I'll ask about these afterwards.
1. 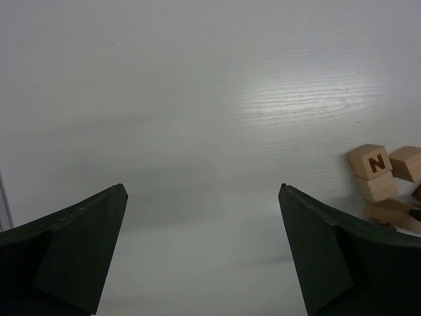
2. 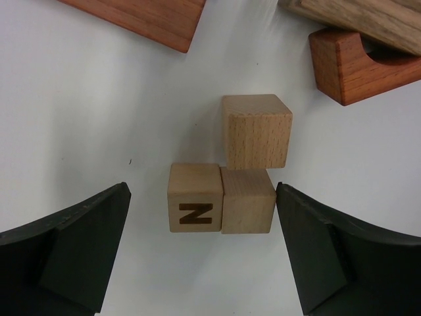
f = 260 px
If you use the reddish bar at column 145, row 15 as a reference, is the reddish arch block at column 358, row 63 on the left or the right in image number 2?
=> Right
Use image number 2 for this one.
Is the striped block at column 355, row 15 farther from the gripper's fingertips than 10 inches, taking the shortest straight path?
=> Nope
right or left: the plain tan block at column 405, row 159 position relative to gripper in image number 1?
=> Right
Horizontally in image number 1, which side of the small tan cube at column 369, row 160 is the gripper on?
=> Left
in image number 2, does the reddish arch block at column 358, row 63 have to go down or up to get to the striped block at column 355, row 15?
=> Up
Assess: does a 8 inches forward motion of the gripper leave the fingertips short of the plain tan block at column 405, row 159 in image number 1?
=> Nope
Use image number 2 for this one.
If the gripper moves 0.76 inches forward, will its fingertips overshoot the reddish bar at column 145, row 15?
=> Nope
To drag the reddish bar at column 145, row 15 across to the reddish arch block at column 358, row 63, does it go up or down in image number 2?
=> Down
